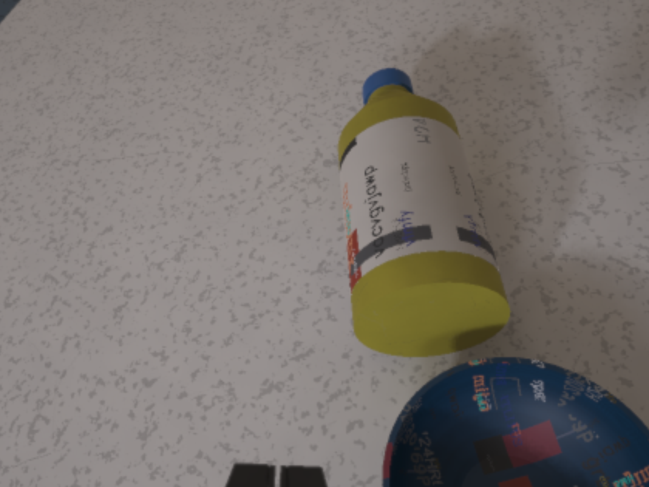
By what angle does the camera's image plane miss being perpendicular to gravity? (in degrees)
38°.
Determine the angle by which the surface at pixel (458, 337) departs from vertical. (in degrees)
0°.
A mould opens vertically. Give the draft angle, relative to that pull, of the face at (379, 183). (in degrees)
66°.
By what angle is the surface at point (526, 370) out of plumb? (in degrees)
9°.
